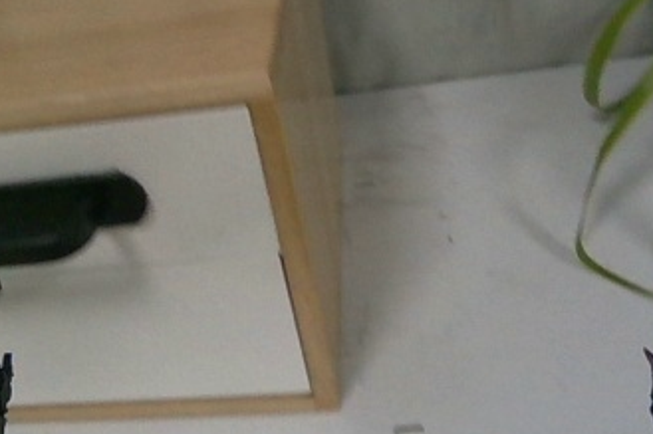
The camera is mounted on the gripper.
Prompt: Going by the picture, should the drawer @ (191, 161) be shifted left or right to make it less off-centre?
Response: right

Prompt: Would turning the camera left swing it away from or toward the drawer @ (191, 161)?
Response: toward

